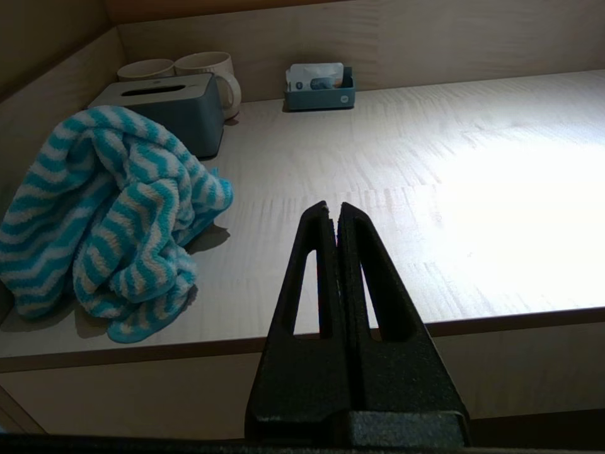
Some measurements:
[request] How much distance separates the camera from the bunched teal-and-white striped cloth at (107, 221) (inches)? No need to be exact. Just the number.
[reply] 13
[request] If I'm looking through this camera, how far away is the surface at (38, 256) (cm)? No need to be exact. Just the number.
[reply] 33
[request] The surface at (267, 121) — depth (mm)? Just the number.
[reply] 662
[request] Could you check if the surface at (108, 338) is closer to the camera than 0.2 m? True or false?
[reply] False
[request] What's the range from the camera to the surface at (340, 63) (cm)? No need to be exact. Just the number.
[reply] 66
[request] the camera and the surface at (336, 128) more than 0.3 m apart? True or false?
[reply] True
